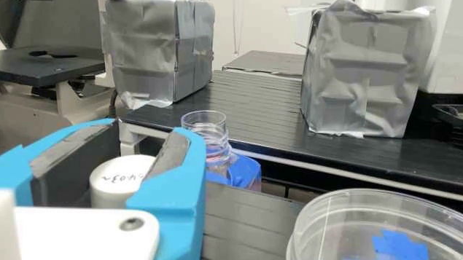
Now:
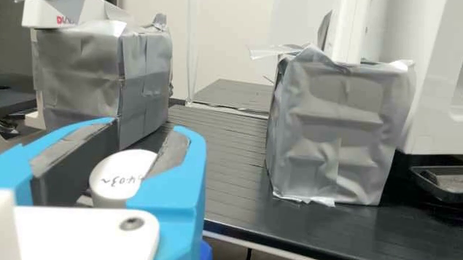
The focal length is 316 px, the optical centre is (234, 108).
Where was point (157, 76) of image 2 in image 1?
[203, 39]
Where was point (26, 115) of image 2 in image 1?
[96, 76]
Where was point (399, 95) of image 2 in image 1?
[421, 38]
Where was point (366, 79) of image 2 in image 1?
[391, 24]
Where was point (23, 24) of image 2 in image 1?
out of view
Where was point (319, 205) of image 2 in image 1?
[349, 137]
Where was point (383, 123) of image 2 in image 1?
[407, 63]
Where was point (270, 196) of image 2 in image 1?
[306, 131]
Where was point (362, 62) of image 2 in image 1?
[388, 11]
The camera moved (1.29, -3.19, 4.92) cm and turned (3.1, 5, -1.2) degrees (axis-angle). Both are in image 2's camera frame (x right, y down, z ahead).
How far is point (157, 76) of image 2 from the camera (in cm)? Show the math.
Match in image 1: (203, 39)
Lens distortion: small
With the camera's turn undone = (203, 39) rotated by (-3.1, -5, 1.2) degrees = (177, 55)
Shift in y = 55 - 76 = -21 px
Pixels from centre = 55 - 108 = -53 px
Depth = (focal length * move down - pixels from centre * move ahead) / shift = (316 * (-3.19) - (-53) * 4.92) / (-21) = (-1008.04 - (-260.76)) / (-21) = -747.28 / (-21) = 35.6 cm
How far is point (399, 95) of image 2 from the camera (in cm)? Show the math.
Match in image 1: (421, 38)
Lens distortion: small
With the camera's turn undone = (421, 38) rotated by (-3.1, -5, 1.2) degrees = (385, 62)
Shift in y = 62 - 95 = -33 px
Pixels from centre = 62 - 108 = -46 px
Depth = (focal length * move down - pixels from centre * move ahead) / shift = (316 * (-3.19) - (-46) * 4.92) / (-33) = (-1008.04 - (-226.32)) / (-33) = -781.72 / (-33) = 23.7 cm
